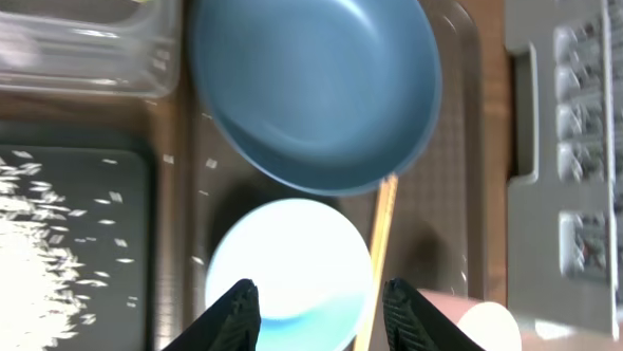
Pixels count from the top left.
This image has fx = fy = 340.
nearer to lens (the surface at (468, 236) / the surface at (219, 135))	The surface at (219, 135).
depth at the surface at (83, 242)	23.1 centimetres.
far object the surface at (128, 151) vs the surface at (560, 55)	The surface at (560, 55).
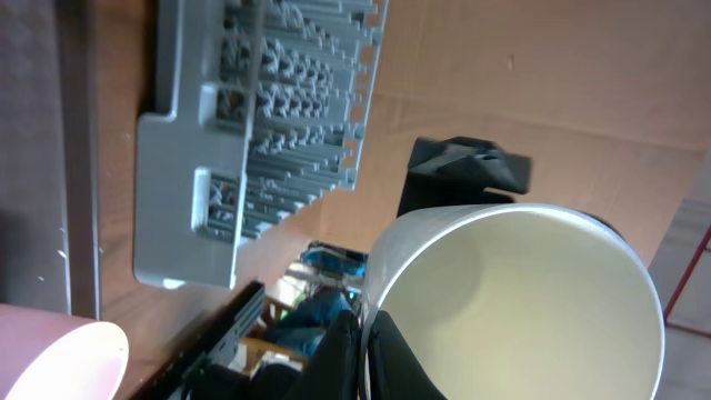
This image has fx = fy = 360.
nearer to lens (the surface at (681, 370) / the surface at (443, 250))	The surface at (443, 250).
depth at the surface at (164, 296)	39.7 centimetres.
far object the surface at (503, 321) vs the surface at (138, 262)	The surface at (138, 262).
